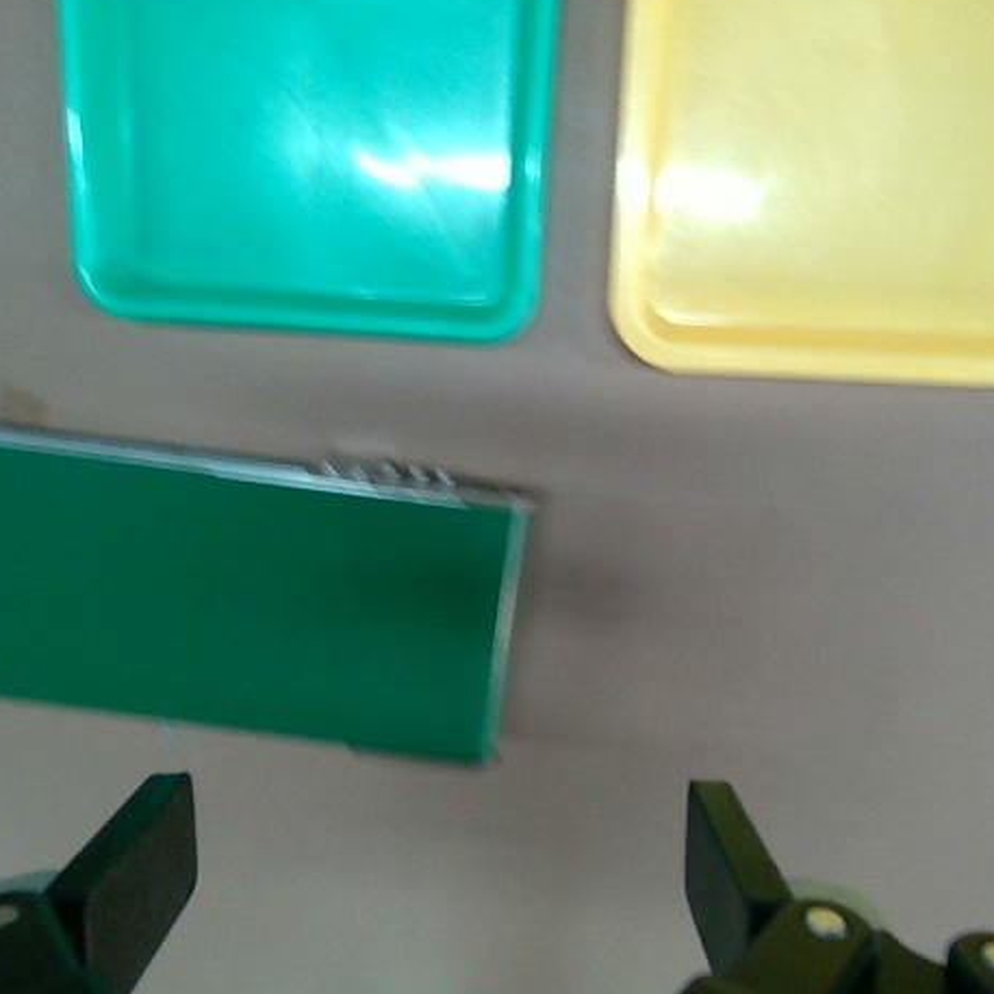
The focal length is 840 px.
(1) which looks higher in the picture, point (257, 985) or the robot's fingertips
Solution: the robot's fingertips
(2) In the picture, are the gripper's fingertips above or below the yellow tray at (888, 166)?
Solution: below
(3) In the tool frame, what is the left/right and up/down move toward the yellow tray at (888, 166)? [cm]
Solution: right: 21.9 cm / up: 20.1 cm
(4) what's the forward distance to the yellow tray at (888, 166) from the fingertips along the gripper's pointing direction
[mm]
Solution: approx. 306 mm
